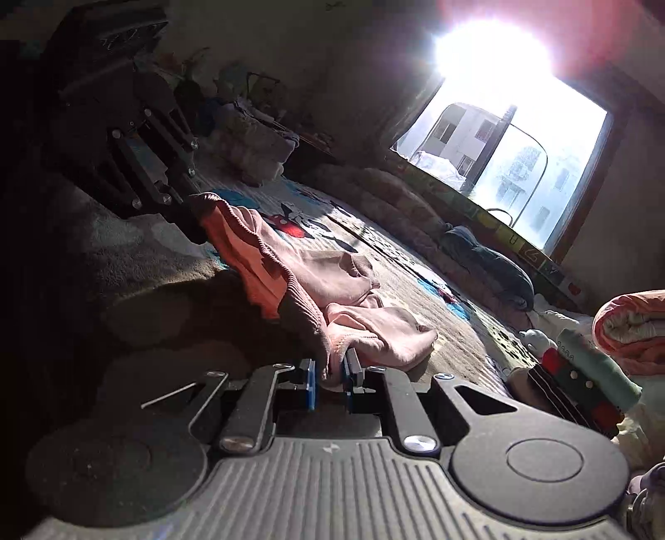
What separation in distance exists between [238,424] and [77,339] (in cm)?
14.7

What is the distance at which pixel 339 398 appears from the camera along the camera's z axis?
20.9cm

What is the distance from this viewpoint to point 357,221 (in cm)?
121.4

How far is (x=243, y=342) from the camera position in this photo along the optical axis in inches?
9.03

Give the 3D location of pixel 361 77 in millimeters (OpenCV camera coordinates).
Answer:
(251, -1502, 1931)

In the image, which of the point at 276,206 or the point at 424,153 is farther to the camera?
the point at 424,153

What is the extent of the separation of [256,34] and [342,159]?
1089 millimetres

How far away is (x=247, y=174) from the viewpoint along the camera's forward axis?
720mm

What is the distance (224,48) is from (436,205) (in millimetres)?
1653

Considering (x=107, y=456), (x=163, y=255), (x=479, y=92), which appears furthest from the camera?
(x=479, y=92)

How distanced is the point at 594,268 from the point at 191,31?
2.73 m

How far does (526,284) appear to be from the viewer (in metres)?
1.23

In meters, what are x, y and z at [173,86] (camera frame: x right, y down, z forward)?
(-0.717, -0.899, 1.098)

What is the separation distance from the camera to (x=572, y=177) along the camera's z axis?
145.4 cm

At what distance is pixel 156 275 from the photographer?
0.23 meters

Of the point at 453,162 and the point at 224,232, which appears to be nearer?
the point at 224,232

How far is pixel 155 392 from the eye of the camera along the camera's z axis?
148 mm

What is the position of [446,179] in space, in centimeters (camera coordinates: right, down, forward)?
(77.8, -66.6, 186.1)

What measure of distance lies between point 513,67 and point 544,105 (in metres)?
0.36

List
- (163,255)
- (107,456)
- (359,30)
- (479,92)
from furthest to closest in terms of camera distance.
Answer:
(359,30)
(479,92)
(163,255)
(107,456)

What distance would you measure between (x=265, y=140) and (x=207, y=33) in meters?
1.36

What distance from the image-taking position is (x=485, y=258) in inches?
51.86

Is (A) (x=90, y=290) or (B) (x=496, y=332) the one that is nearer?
(A) (x=90, y=290)
